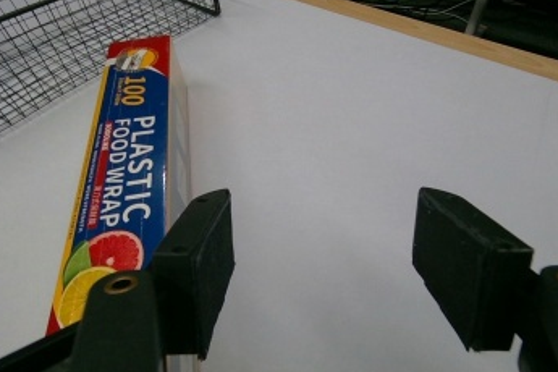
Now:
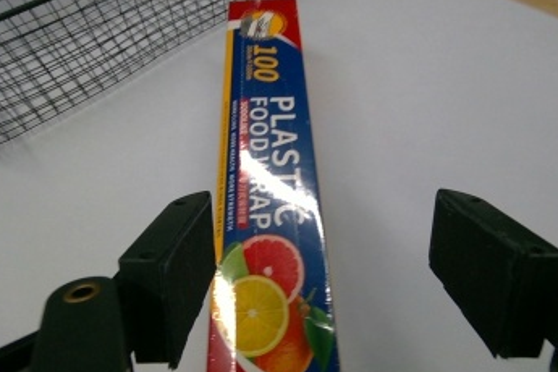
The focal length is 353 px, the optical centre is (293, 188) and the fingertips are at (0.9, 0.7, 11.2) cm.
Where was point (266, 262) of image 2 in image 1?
[109, 254]
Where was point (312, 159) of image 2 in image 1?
[165, 164]
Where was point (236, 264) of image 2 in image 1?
[82, 259]
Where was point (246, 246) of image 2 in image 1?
[93, 243]
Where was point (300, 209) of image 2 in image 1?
[147, 207]
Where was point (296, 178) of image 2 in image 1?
[147, 182]
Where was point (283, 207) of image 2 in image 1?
[132, 207]
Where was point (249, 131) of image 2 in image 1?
[110, 147]
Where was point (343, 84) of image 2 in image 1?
[226, 107]
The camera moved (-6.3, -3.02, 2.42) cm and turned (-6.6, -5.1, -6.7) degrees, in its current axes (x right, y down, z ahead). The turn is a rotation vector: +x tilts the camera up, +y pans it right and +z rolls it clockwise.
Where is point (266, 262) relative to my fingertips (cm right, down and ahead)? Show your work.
Same point in image 1: (109, 254)
Lens distortion: small
Without the rotation = (109, 254) rotated by (6.6, 5.1, 6.7) degrees = (145, 192)
Shift in x = 145 - 266 = -121 px
Pixels from centre = 145 - 293 = -148 px
Depth = (focal length × move right - pixels from centre × move ahead) / shift = (353 × (-6.3) - (-148) × 2.42) / (-121) = (-2223.9 - (-358.16)) / (-121) = -1865.74 / (-121) = 15.4 cm
Right of the camera = (x - centre x) × depth / focal length = (266 - 293) × 15.4 / 353 = -1.2 cm
Down from the camera = (y - centre y) × depth / focal length = (262 - 188) × 15.4 / 353 = 3.2 cm
From the fingertips = (right, down, depth) - fingertips = (-1.2, 3.2, 15.4) - (0.9, 0.7, 11.2) = (-2.1, 2.5, 4.2) cm
Between the fingers? no
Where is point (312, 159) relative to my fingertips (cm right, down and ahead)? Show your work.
Same point in image 1: (165, 164)
Lens distortion: small
Without the rotation = (165, 164) rotated by (6.6, 5.1, 6.7) degrees = (204, 111)
Shift in x = 204 - 312 = -108 px
Pixels from centre = 204 - 293 = -89 px
Depth = (focal length × move right - pixels from centre × move ahead) / shift = (353 × (-6.3) - (-89) × 2.42) / (-108) = (-2223.9 - (-215.38)) / (-108) = -2008.52 / (-108) = 18.6 cm
Right of the camera = (x - centre x) × depth / focal length = (312 - 293) × 18.6 / 353 = 1.0 cm
Down from the camera = (y - centre y) × depth / focal length = (159 - 188) × 18.6 / 353 = -1.5 cm
From the fingertips = (right, down, depth) - fingertips = (1.0, -1.5, 18.6) - (0.9, 0.7, 11.2) = (0.1, -2.2, 7.4) cm
Between the fingers? no
